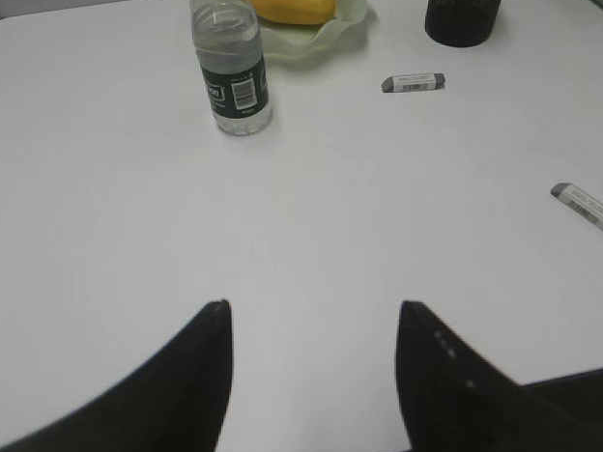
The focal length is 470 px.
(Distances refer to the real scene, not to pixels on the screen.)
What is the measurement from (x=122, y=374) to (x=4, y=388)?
8.4 centimetres

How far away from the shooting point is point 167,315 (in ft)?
1.23

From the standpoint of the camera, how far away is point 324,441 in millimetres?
319

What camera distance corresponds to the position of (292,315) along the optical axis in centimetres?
36.9

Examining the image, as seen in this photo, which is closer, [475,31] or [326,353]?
[326,353]

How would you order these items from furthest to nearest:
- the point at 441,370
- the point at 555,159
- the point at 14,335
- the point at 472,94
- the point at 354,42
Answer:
the point at 354,42 → the point at 472,94 → the point at 555,159 → the point at 14,335 → the point at 441,370

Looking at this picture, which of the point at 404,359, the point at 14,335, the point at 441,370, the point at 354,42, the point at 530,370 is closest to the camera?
the point at 441,370

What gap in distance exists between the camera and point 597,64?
1.690 feet

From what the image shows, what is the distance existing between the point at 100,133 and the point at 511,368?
0.43 metres

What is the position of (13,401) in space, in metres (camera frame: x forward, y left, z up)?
(0.343, 0.203, -0.123)

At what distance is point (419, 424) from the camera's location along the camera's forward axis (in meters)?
0.10

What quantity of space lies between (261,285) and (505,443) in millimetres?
326

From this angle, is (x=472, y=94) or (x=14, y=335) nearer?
(x=14, y=335)

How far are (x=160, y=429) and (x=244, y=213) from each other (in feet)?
1.18

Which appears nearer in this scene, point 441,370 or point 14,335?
point 441,370

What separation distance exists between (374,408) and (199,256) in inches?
7.19

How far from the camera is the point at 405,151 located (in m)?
0.46

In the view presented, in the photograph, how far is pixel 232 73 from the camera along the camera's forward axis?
0.42 m

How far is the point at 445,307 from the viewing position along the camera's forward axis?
367 mm

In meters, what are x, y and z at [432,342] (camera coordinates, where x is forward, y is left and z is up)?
(0.095, -0.026, -0.023)

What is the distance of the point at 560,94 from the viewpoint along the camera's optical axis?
1.613 ft

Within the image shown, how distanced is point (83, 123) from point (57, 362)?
25.9 centimetres

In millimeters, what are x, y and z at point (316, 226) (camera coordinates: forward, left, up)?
(414, -13, 0)
